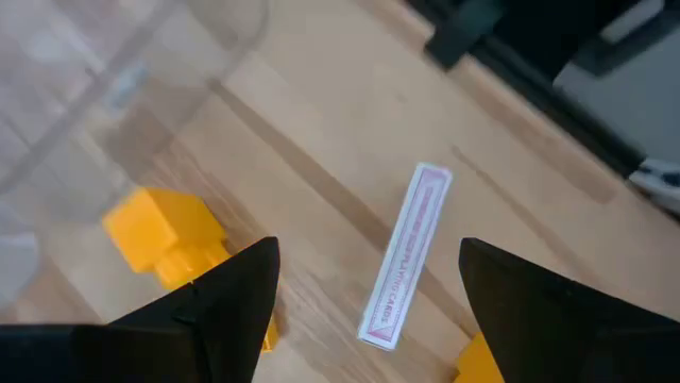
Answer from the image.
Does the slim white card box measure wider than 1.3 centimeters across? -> Yes.
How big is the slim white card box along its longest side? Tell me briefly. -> 12.7 centimeters or so.
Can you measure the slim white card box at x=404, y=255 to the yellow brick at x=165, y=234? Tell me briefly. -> 14.5 centimeters or so.
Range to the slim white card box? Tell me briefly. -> 22.9 centimeters.
